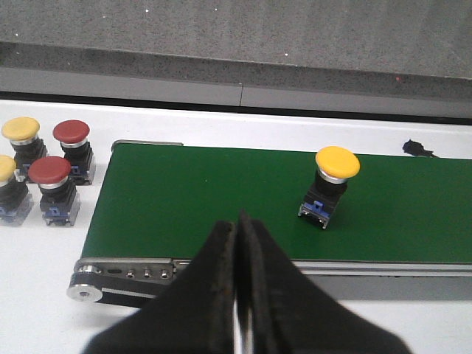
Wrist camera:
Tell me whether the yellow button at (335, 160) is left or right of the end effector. right
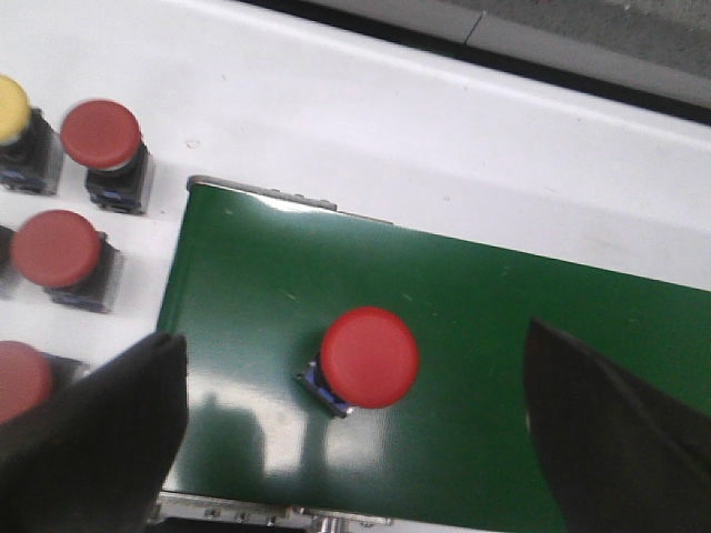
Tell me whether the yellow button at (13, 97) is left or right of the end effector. left
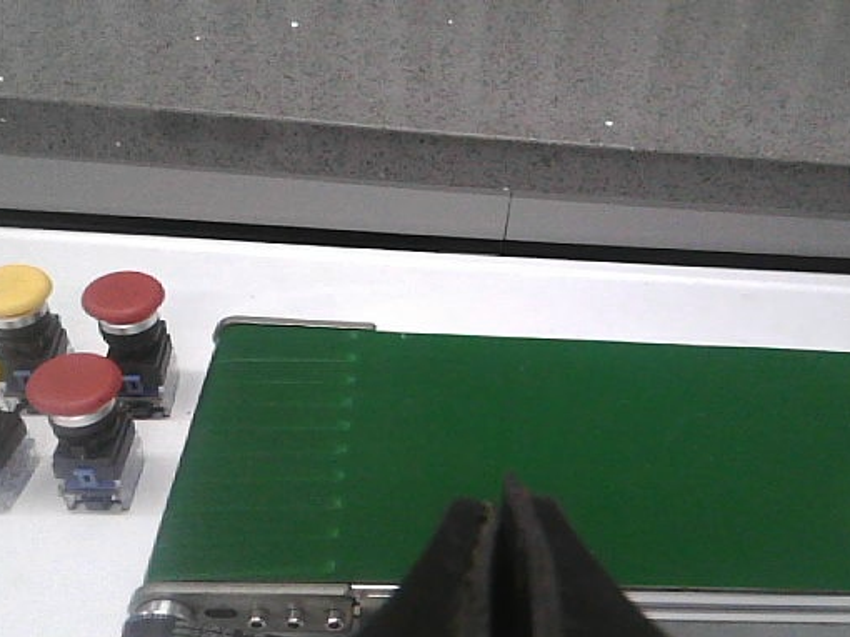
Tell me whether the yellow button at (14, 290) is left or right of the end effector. left
